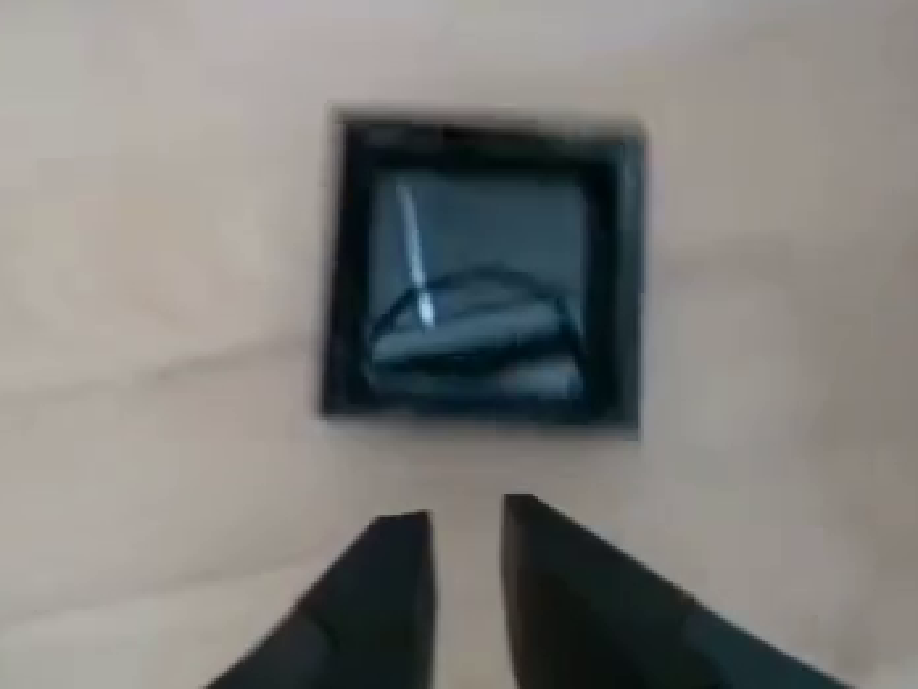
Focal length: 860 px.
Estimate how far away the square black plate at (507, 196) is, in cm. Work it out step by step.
Real size ≈ 6.4 cm
Edge pixels: (334, 264), (642, 275)
Size in the image = √((642 − 334)² + (275 − 264)²) = 308 px
Distance from the camera = focal length × real size / size in the image = 860 × 6.4 / 308 = 17.9 cm
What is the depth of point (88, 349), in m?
0.176
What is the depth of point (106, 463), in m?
0.173
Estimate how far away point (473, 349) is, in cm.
17.5
